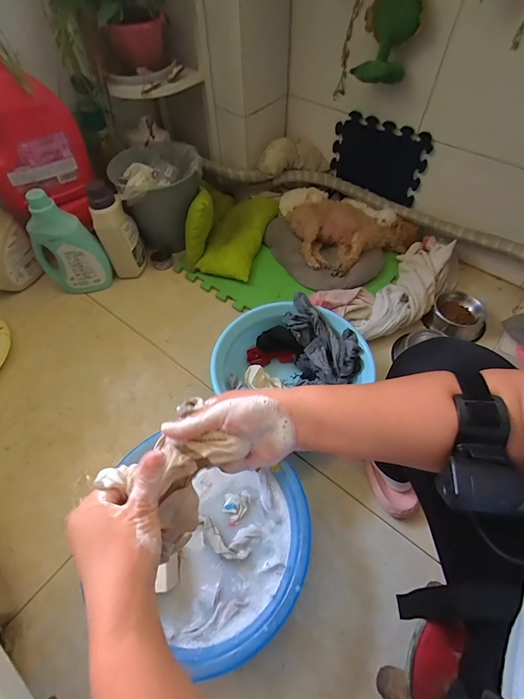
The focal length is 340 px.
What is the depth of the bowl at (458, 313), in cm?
93.8
